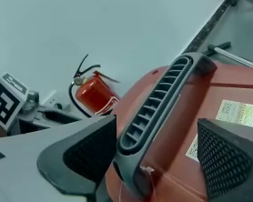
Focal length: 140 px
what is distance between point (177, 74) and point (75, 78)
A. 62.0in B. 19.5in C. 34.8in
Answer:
B. 19.5in
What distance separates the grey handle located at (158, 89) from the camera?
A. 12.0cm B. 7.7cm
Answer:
A. 12.0cm
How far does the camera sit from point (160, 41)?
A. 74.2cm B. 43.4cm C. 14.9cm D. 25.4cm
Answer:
A. 74.2cm
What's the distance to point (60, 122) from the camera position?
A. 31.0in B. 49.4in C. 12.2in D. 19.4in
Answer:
C. 12.2in
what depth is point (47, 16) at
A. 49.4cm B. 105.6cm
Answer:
A. 49.4cm
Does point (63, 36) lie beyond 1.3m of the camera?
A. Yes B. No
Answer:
B. No
